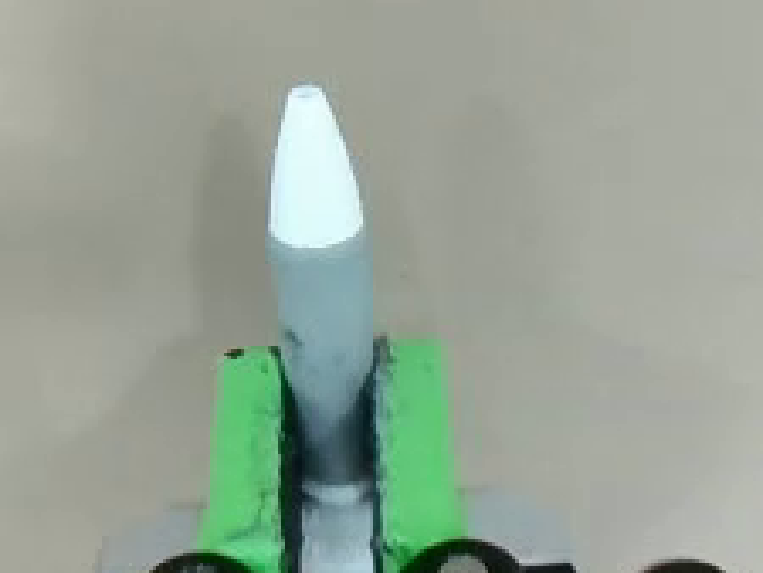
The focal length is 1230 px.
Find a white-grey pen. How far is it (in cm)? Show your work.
Position in the image: (313, 205)
Edges: (277, 292), (371, 280)
Size in pixels = √((371 - 277)² + (292 - 280)²) = 95 px
Real size ≈ 1.0 cm
Distance = focal length × real size / size in pixels = 1230 × 1.0 / 95 = 12.9 cm
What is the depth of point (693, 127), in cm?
15.7
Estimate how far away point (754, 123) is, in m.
0.157
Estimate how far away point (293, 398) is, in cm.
13.9
